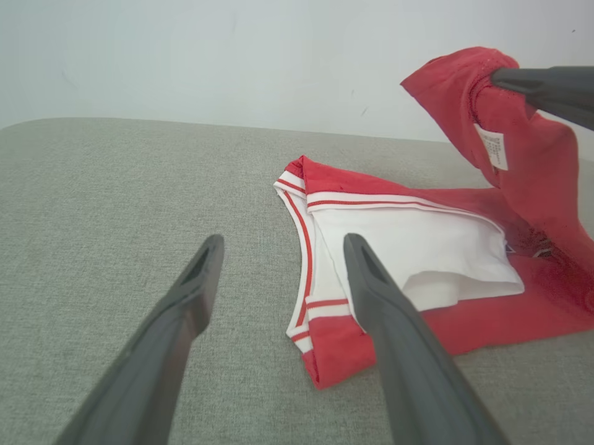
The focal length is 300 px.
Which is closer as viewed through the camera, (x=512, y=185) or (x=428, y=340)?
(x=428, y=340)

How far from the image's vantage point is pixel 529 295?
0.716ft

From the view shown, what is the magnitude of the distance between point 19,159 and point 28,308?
230 mm

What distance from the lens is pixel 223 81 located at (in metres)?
0.574

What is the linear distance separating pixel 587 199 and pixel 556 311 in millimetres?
270

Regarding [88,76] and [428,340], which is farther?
[88,76]

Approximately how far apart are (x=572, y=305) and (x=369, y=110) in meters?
0.508

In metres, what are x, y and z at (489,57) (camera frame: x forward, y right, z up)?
(0.203, 0.126, 0.109)

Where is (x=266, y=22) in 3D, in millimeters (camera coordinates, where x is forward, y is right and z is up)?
(529, -53, 351)

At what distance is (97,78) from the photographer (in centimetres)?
54.8

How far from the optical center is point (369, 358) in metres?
0.170

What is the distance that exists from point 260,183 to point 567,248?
0.253m

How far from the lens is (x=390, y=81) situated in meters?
0.602

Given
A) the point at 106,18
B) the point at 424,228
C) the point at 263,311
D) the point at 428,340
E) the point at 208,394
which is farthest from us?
the point at 106,18

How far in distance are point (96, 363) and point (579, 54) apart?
90.6cm

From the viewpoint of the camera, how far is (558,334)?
209 mm

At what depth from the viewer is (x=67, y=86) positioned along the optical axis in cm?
55.1

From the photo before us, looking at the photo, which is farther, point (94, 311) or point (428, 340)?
point (94, 311)

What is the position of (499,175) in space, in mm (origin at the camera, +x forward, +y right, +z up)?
(215, 141, 33)

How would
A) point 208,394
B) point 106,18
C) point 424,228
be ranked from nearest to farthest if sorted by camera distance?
point 208,394, point 424,228, point 106,18

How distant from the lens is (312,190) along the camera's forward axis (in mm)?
259

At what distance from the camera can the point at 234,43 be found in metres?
0.542

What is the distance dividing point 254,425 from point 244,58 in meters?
0.582
